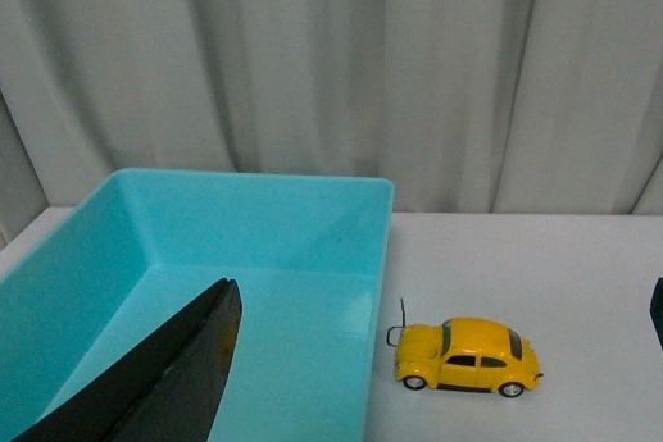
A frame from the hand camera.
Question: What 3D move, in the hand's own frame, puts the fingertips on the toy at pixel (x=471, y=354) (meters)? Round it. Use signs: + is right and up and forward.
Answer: +0.05, -0.22, +0.17

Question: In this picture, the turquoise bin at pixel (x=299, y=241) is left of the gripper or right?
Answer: left

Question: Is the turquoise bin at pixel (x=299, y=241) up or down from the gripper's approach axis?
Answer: down

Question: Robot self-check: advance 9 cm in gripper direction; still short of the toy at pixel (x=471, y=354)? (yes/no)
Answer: yes

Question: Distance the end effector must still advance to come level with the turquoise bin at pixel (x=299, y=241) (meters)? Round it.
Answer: 0.30

